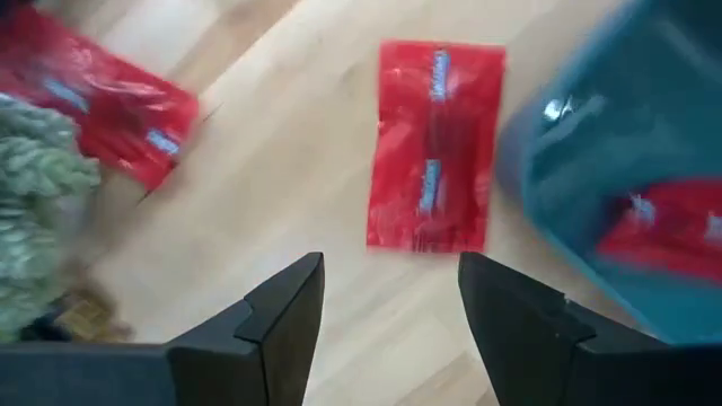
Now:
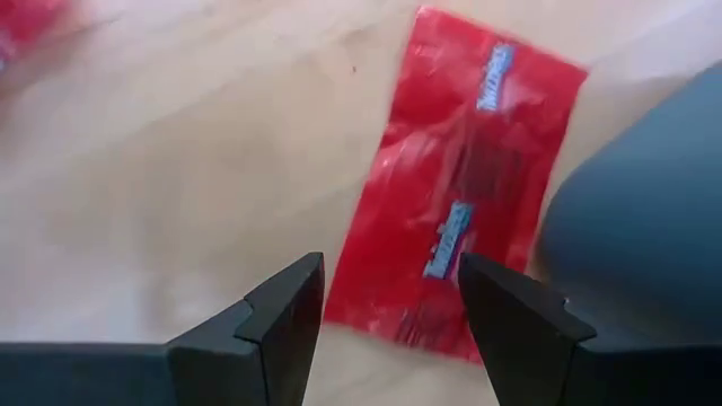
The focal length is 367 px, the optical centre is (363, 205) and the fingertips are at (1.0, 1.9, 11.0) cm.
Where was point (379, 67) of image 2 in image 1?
[365, 89]
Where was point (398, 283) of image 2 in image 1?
[406, 215]
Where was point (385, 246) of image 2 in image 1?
[392, 195]
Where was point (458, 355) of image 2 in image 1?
[455, 252]
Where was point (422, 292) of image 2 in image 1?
[421, 218]
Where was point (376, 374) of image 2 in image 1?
[406, 273]
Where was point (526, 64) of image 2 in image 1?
[460, 58]
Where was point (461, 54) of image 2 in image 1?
[414, 66]
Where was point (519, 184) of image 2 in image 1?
[472, 137]
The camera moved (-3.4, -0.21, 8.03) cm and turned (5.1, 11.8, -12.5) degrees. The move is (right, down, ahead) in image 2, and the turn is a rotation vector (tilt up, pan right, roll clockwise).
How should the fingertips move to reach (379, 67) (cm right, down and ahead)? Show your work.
Same point in image 1: (365, 89)
Lens distortion: small
With the camera's turn undone = (365, 89) rotated by (-5.1, -11.8, 12.5) degrees = (311, 118)
Parallax in x = 311 - 379 = -68 px
Pixels from centre = 311 - 363 = -52 px
Depth = (focal length * move right - pixels from centre * move ahead) / parallax = (367 * (-3.4) - (-52) * 8.03) / (-68) = (-1247.8 - (-417.56)) / (-68) = -830.24 / (-68) = 12.2 cm
Right of the camera = (x - centre x) * depth / focal length = (379 - 363) * 12.2 / 367 = 0.5 cm
Down from the camera = (y - centre y) * depth / focal length = (67 - 205) * 12.2 / 367 = -4.6 cm
From the fingertips = (right, down, depth) - fingertips = (0.5, -4.6, 12.2) - (1.0, 1.9, 11.0) = (-0.5, -6.5, 1.2) cm
Between the fingers? no
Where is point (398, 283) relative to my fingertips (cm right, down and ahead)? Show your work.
Same point in image 1: (406, 215)
Lens distortion: small
With the camera's turn undone = (406, 215) rotated by (-5.1, -11.8, 12.5) degrees = (324, 249)
Parallax in x = 324 - 398 = -74 px
Pixels from centre = 324 - 363 = -39 px
Depth = (focal length * move right - pixels from centre * move ahead) / parallax = (367 * (-3.4) - (-39) * 8.03) / (-74) = (-1247.8 - (-313.17)) / (-74) = -934.63 / (-74) = 12.6 cm
Right of the camera = (x - centre x) * depth / focal length = (398 - 363) * 12.6 / 367 = 1.2 cm
Down from the camera = (y - centre y) * depth / focal length = (283 - 205) * 12.6 / 367 = 2.7 cm
From the fingertips = (right, down, depth) - fingertips = (1.2, 2.7, 12.6) - (1.0, 1.9, 11.0) = (0.2, 0.8, 1.6) cm
Between the fingers? maybe
